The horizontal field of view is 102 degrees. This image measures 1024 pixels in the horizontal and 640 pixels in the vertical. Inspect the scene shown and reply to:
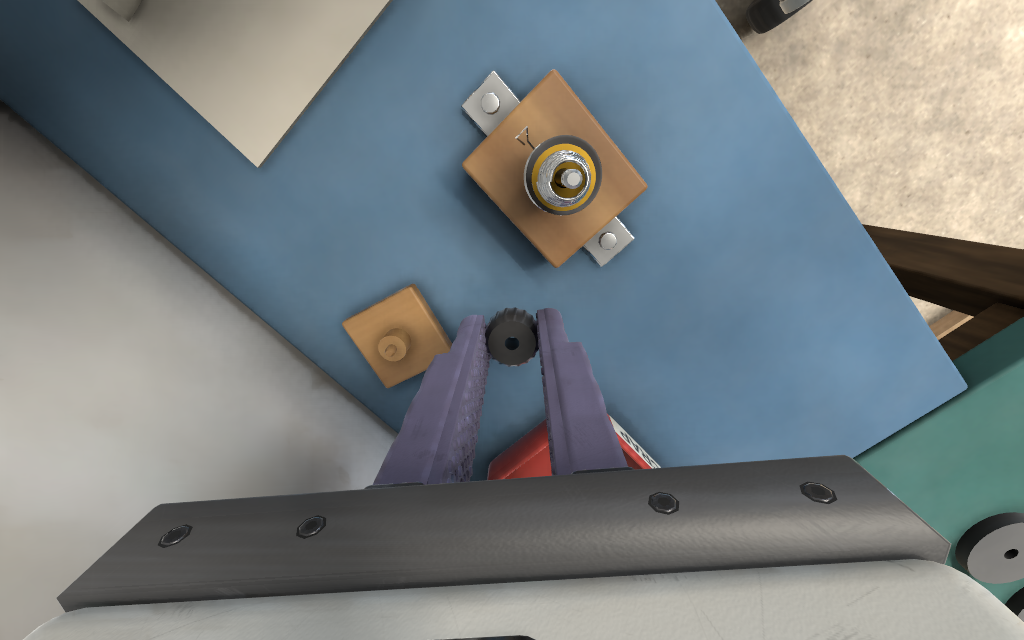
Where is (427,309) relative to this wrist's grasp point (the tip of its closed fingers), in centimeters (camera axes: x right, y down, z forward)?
(-5.0, -1.3, 3.9)

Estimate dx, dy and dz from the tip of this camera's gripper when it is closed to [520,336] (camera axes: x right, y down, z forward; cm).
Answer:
(0.3, 0.0, -1.5)

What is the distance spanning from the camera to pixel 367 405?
278mm

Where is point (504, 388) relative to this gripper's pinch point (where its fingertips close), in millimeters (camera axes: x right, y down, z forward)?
(-5, 37, 63)

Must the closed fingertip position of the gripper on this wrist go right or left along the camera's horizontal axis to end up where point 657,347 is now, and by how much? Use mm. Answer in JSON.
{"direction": "right", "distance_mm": 90}

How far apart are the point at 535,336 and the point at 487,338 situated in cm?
2.2

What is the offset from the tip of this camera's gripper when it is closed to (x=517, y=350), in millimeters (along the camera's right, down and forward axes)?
(2, 7, -13)

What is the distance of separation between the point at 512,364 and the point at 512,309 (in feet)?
0.086

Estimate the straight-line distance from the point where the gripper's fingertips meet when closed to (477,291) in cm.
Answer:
5.3

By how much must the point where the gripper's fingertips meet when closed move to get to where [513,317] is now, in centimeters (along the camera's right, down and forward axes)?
(0.0, -0.8, -1.7)

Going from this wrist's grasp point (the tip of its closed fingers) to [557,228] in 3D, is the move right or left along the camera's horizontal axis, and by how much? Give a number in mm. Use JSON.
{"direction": "right", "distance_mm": 22}

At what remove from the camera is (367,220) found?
9.34 inches

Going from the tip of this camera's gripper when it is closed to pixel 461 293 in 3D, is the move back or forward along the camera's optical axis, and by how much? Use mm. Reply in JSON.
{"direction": "forward", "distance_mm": 42}

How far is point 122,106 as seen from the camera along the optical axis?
22.0cm

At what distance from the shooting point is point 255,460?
0.652 feet

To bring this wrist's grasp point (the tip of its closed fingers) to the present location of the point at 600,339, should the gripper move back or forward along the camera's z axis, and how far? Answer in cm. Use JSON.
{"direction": "forward", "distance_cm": 5.1}

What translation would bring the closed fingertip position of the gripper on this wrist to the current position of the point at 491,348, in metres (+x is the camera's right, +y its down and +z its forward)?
(-0.010, 0.006, -0.013)

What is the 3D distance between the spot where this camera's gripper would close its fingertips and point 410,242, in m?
0.085

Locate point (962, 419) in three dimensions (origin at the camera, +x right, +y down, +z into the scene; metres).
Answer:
(0.294, 0.065, 0.273)

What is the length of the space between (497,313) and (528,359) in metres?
0.026
